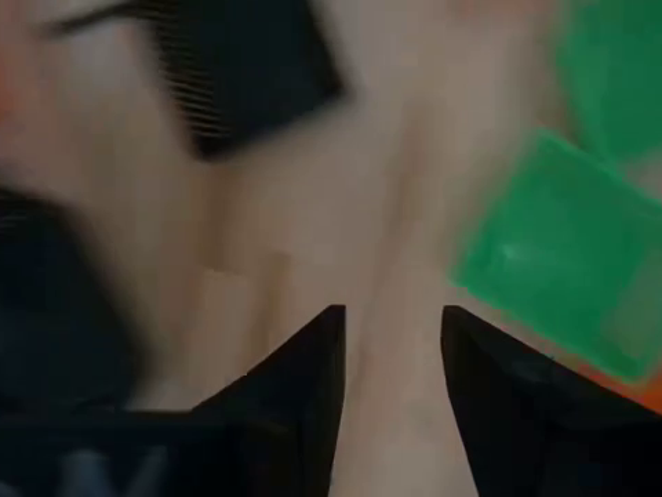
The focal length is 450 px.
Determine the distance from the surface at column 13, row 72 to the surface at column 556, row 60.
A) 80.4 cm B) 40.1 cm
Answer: B)
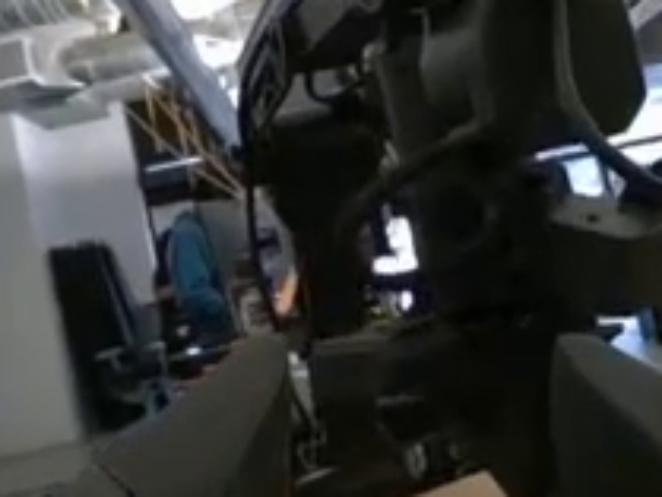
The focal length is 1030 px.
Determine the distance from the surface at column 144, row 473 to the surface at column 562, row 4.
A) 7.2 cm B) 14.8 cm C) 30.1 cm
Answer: C)
